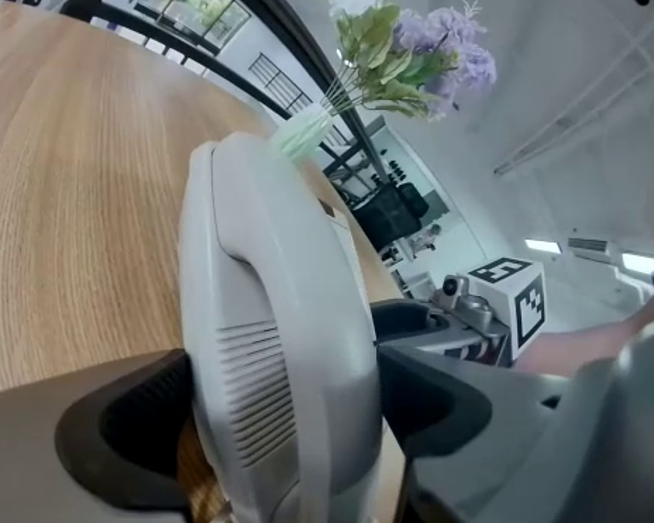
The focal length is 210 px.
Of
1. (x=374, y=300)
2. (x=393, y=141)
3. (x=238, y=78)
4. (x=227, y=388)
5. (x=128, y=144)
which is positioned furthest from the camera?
(x=393, y=141)

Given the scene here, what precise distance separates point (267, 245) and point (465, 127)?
591.6 cm

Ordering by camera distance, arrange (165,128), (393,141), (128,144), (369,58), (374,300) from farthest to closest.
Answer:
(393,141), (374,300), (369,58), (165,128), (128,144)

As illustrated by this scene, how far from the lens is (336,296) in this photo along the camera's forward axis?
0.066 m

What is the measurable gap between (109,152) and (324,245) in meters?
0.172

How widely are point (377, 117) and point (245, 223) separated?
6.259m

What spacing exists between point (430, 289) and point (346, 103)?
531.3cm

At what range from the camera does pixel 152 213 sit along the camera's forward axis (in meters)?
0.111

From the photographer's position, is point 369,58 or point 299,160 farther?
point 299,160

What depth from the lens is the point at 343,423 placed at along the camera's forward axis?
0.188ft

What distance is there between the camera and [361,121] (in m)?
1.025

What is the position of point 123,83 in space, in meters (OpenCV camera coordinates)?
(-0.216, -0.199, 0.122)

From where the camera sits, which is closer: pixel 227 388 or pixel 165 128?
pixel 227 388

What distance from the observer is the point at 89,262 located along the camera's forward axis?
0.066m

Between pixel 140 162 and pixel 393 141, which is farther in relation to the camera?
pixel 393 141

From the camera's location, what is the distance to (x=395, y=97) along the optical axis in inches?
7.81

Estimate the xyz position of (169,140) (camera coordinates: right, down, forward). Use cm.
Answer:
(-15.1, -12.0, 15.4)

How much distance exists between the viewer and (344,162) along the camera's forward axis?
1.334m

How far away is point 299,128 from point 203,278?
0.250m

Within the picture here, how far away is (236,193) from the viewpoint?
6.8 centimetres

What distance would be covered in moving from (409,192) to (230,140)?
2102 mm

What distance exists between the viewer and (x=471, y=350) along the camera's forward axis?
16.6cm

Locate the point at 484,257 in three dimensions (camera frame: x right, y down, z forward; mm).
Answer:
(3627, -56, 4513)
